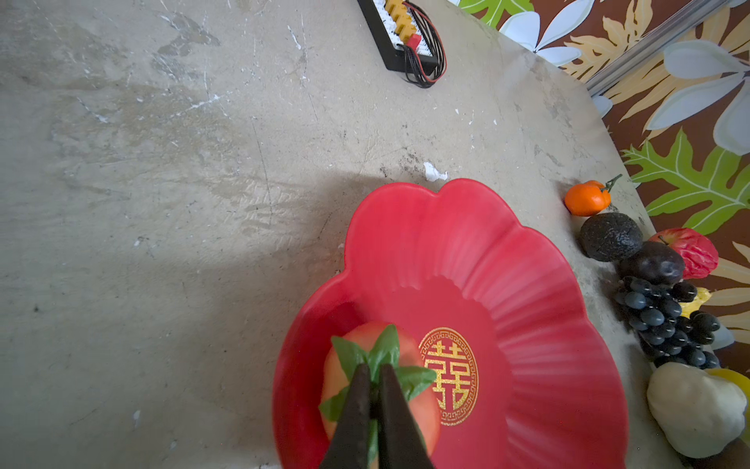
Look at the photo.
If the image were flipped only top to bottom, which side of the gold emblem at column 446, row 352 would the dark bumpy plastic avocado at column 610, row 237 be on, right or left?
Answer:
Right
Which direction should the dark bumpy plastic avocado at column 610, row 237 be pushed, away from the camera or toward the camera, so it ends up the same distance from the lens as the gold emblem at column 446, row 352?
Answer:
Toward the camera
With +z pointing forward from the camera, does the dark bumpy plastic avocado at column 610, row 237 have the greater z coordinate compared with the gold emblem at column 446, row 352?
Answer:
Yes
From the camera's view, which of the two is not the rightmost: the dark bumpy plastic avocado at column 610, row 237 or the gold emblem at column 446, row 352?
Answer:
The gold emblem
Suppose the wrist-camera picture is spun 180 degrees. Of the gold emblem at column 446, row 352 or the dark bumpy plastic avocado at column 610, row 237, which ends up closer to the image's top?
Answer:
The gold emblem
